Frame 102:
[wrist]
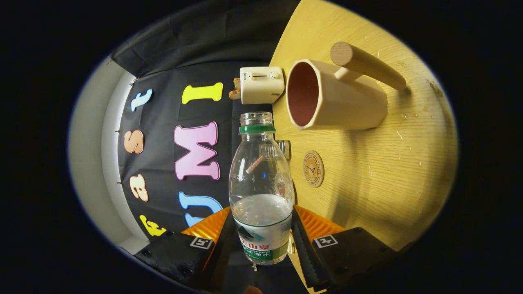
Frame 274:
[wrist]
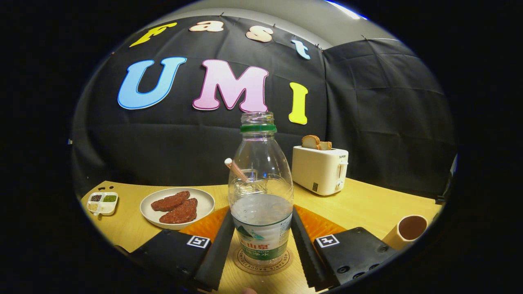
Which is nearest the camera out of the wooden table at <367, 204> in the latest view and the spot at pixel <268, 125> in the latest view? the spot at pixel <268, 125> in the latest view
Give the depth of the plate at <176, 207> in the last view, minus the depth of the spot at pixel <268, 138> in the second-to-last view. 13.1 centimeters
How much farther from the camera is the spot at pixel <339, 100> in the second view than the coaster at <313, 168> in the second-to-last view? 59.4 centimeters
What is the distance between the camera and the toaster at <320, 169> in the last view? about 38.7 centimeters
